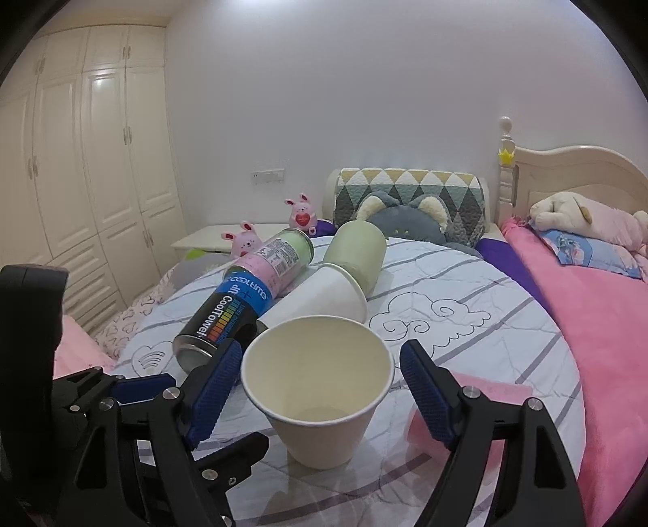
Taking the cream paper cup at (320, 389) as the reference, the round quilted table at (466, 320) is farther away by 0.09 m.
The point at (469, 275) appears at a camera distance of 0.32 m.
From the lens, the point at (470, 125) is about 0.81 m away.
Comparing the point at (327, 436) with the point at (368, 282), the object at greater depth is the point at (368, 282).
